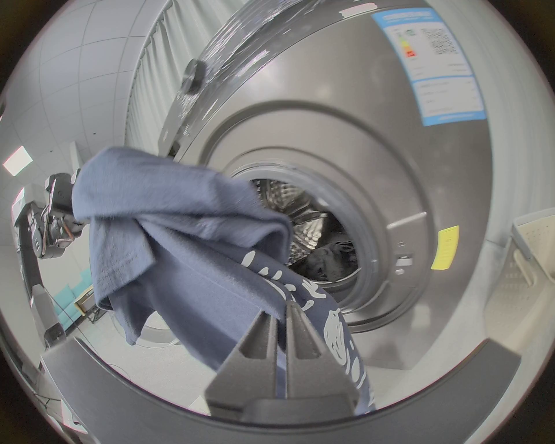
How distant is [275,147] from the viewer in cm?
17.4

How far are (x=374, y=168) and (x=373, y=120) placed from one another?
1.75 inches

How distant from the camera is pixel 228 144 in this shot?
208mm

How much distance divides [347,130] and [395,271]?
17.7cm

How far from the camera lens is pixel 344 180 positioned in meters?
0.148

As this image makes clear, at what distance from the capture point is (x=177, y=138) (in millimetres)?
249

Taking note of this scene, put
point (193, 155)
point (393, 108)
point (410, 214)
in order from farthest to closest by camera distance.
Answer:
1. point (193, 155)
2. point (410, 214)
3. point (393, 108)

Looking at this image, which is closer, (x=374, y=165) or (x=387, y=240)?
(x=374, y=165)

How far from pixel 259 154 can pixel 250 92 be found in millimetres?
79

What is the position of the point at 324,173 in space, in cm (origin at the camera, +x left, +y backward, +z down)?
(-5.2, -15.6, -5.3)

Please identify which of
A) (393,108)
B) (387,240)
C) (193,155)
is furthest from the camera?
(193,155)

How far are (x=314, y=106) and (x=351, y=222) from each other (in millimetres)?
128

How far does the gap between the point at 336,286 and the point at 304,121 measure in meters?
0.318

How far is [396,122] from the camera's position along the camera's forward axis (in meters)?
0.089

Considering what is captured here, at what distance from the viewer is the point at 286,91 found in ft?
0.402

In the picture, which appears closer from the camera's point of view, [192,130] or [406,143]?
[406,143]

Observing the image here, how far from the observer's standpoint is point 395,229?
13.7cm

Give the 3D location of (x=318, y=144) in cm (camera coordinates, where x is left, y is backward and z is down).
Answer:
(-4.3, -14.4, -8.0)

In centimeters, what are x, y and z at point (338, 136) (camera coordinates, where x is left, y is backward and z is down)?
(-5.9, -12.7, -8.2)

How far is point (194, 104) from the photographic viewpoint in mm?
179

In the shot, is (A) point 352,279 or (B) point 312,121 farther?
(A) point 352,279

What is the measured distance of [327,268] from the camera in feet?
1.164

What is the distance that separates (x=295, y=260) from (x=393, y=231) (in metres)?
0.437
